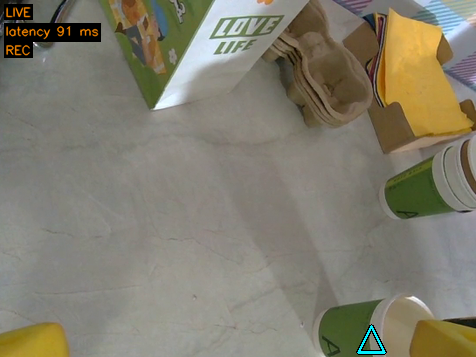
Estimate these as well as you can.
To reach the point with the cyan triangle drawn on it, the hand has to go right.
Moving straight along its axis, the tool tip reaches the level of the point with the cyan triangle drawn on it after 0.160m.
